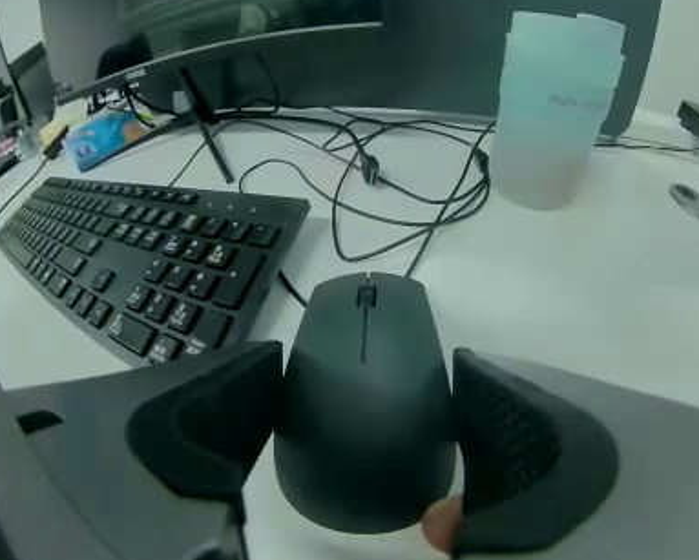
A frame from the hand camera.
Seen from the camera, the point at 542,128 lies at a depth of 13.5 cm.
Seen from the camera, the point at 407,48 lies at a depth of 22.7 cm.
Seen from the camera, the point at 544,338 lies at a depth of 13.4 cm.
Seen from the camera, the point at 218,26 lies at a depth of 19.8 cm.
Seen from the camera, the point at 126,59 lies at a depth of 25.2 cm.
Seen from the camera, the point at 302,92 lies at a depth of 30.7 cm.
